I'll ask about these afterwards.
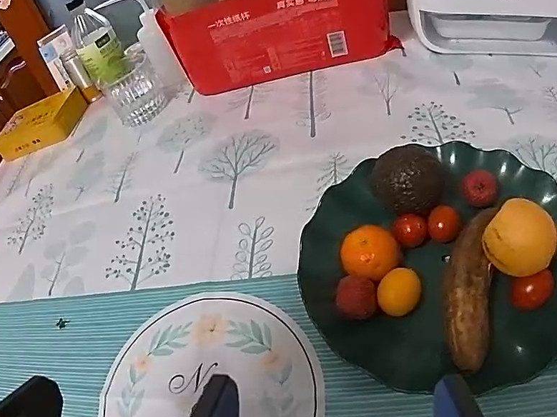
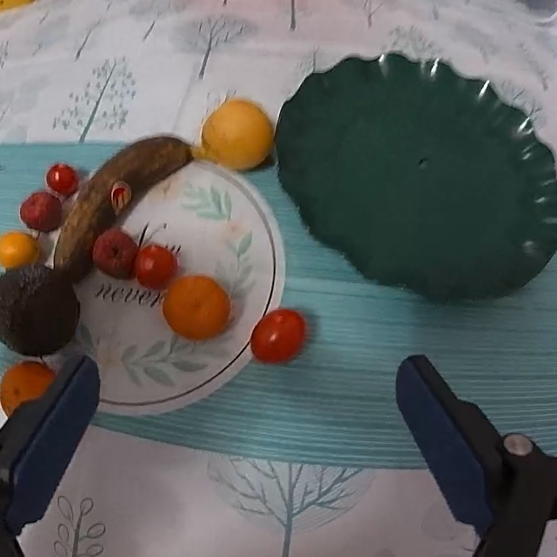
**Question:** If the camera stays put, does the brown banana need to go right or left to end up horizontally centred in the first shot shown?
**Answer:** Left

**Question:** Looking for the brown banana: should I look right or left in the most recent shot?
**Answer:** Left

